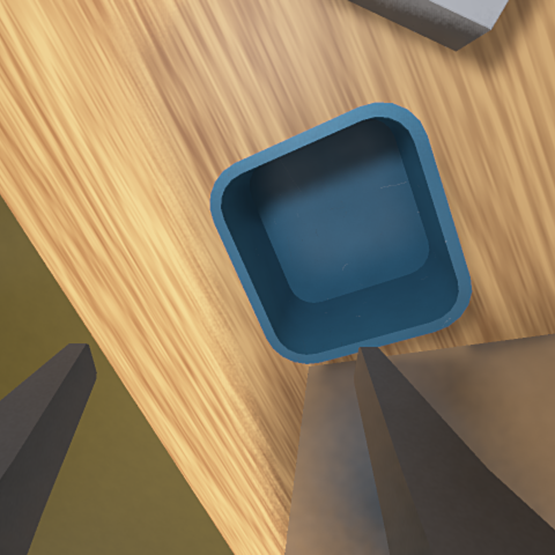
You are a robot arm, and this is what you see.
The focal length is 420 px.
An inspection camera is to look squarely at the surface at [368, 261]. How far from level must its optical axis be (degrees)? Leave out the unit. 90
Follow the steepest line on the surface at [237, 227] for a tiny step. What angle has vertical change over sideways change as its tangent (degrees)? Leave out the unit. 90
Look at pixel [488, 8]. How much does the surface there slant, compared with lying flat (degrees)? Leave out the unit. 0
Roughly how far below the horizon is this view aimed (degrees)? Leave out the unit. 69
